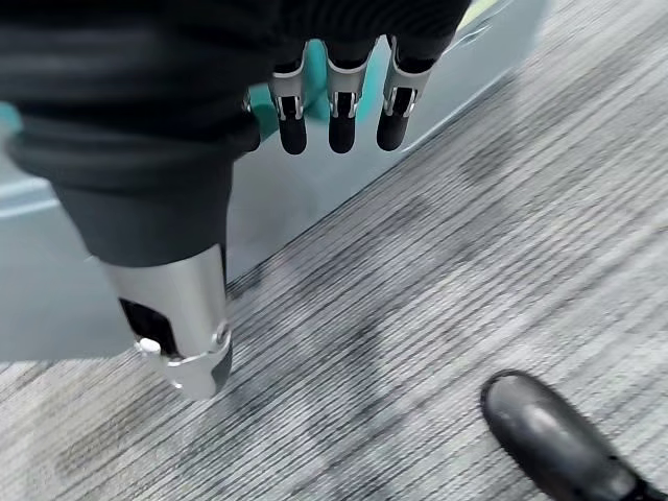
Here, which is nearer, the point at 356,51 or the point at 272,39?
the point at 272,39

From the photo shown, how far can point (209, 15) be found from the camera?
40 millimetres

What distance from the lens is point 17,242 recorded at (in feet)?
0.465

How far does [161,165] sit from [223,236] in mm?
24

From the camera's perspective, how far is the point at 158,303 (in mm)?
66

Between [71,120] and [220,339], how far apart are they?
5.7cm

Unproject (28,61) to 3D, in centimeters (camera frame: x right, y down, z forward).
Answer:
(-3.3, -2.3, 3.7)

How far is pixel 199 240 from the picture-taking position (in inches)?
2.42

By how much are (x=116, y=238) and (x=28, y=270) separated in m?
0.147

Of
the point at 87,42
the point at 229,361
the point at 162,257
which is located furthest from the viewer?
the point at 229,361

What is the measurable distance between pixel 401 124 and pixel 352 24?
0.108m

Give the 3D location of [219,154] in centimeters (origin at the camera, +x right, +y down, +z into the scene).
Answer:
(-1.6, -1.8, 5.2)

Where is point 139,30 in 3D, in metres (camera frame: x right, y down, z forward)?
(-0.020, -0.026, 0.036)

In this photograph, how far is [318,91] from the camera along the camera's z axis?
0.568ft

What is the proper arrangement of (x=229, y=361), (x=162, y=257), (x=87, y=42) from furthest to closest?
(x=229, y=361), (x=162, y=257), (x=87, y=42)

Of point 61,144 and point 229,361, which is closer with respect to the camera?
point 61,144

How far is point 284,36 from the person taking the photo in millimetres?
50

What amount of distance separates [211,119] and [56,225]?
14.0 centimetres

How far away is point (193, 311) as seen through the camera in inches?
2.80

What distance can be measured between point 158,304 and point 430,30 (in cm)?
7.6

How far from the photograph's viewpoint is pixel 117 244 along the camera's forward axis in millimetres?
55

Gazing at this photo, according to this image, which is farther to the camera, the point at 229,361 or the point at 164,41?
the point at 229,361

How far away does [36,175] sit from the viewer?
48mm
